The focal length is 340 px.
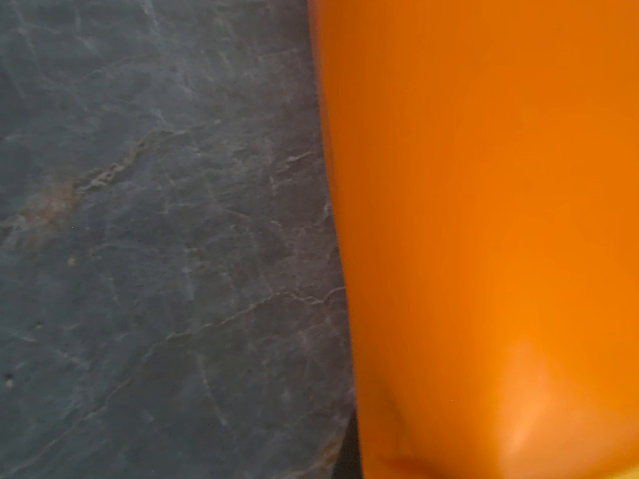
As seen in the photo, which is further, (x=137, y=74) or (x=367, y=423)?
(x=137, y=74)

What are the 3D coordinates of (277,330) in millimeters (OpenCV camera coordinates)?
(-13, 28, 115)

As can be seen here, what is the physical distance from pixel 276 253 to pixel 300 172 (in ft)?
0.089

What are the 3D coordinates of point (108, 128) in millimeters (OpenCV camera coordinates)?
(-64, -32, 116)

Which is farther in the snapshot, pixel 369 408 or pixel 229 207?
pixel 229 207

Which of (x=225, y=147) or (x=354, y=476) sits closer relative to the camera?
(x=354, y=476)

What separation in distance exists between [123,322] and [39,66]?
7.6cm

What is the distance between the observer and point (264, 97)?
120mm

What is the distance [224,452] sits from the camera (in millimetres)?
112

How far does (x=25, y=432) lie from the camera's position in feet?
0.357

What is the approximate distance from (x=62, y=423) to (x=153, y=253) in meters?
0.050

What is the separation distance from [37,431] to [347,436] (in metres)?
0.090

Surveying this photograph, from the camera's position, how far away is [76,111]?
0.378 ft

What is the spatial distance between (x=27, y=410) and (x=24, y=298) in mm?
29

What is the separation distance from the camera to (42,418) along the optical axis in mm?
109

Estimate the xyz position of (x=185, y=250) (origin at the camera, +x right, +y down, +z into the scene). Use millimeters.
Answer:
(-41, 3, 115)

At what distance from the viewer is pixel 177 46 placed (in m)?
0.119

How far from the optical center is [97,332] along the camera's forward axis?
0.112 metres

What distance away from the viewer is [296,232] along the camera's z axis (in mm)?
118

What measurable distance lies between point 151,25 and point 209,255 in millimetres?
73

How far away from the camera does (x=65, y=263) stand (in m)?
0.112
